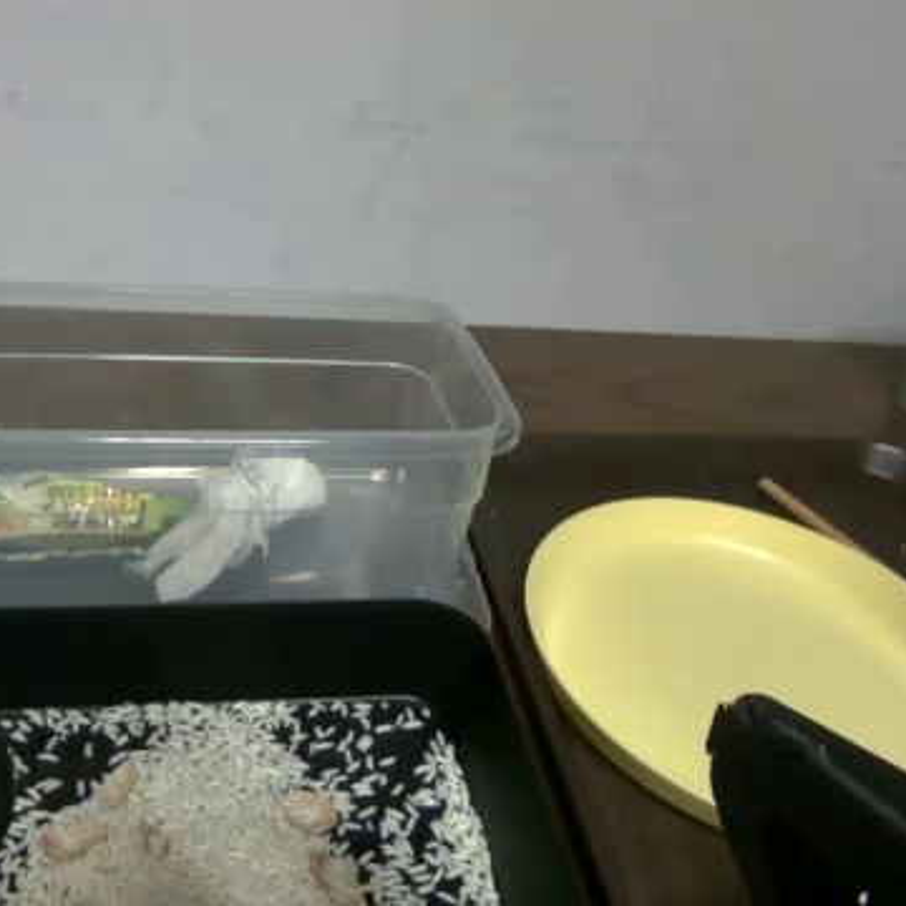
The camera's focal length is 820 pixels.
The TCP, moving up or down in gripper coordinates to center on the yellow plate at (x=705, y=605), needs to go 15 cm down.
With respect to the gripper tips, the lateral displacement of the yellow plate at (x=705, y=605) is 15 cm right.
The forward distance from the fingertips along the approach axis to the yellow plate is 22 cm.
